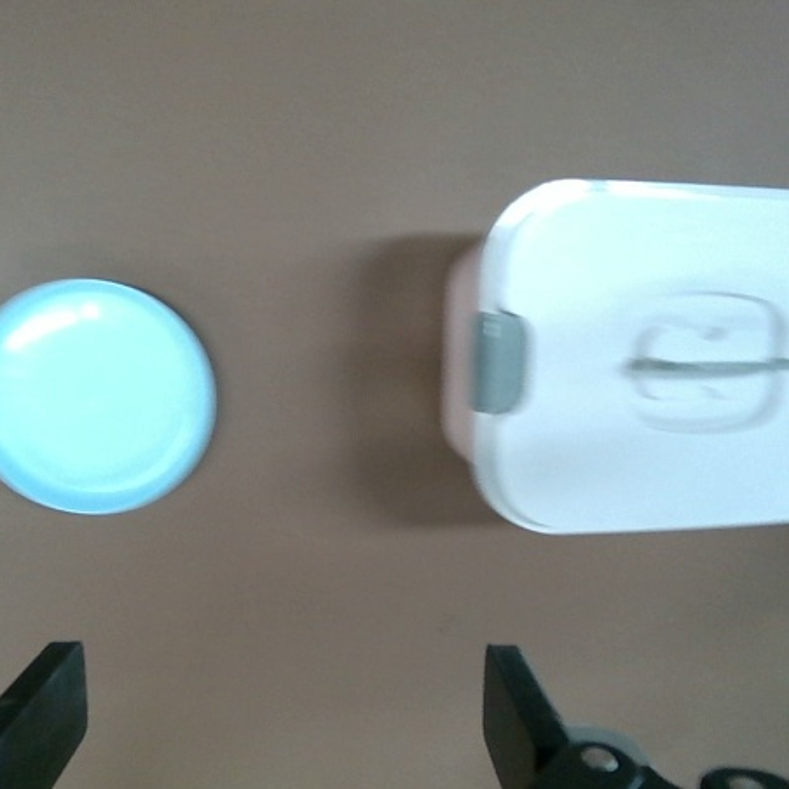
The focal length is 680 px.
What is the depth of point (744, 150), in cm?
60.9
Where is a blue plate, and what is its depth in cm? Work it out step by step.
Location: (86, 379)
Opposite edges: (89, 280), (89, 512)
Size in pixels = 512 - 280 = 232 px
Physical size ~ 18.4 cm
Distance from the camera = focal length * physical size / size in pixels = 680 * 18.4 / 232 = 53.9 cm
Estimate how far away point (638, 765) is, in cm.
10.5
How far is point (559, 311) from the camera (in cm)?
43.9
